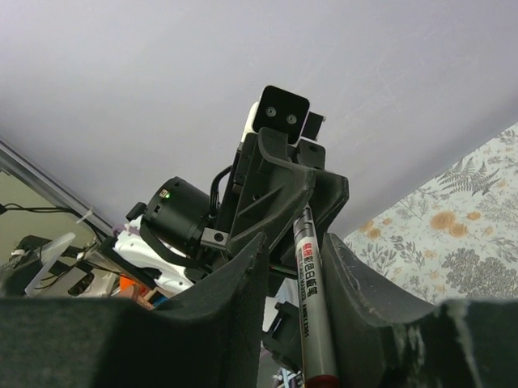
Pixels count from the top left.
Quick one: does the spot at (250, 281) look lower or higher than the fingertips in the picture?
In the picture, the spot at (250, 281) appears lower than the fingertips.
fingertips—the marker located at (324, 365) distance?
That's about 6.1 centimeters.
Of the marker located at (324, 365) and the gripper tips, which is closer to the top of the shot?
The gripper tips are closer to the top edge than the marker located at (324, 365).
